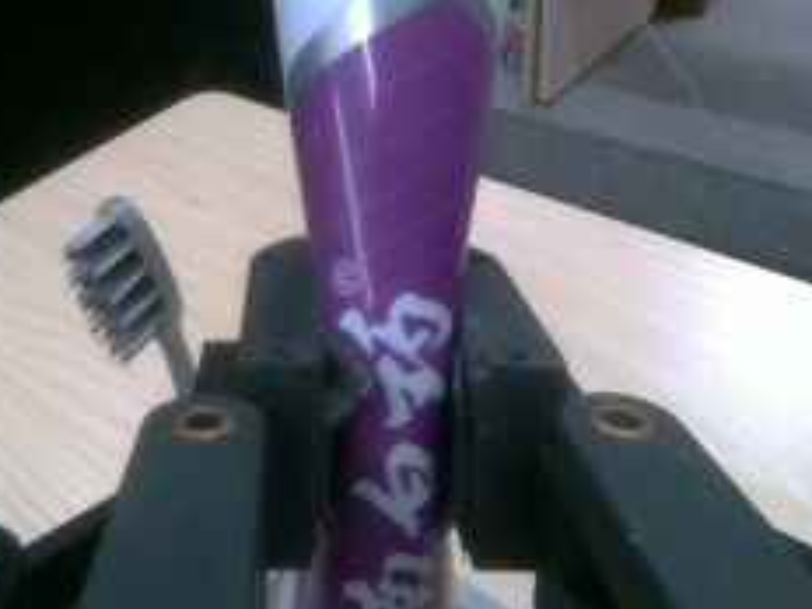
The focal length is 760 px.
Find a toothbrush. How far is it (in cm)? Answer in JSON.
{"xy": [124, 281], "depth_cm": 14.5}
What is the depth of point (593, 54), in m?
1.756
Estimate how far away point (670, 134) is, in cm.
153.6
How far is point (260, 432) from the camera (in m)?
0.067
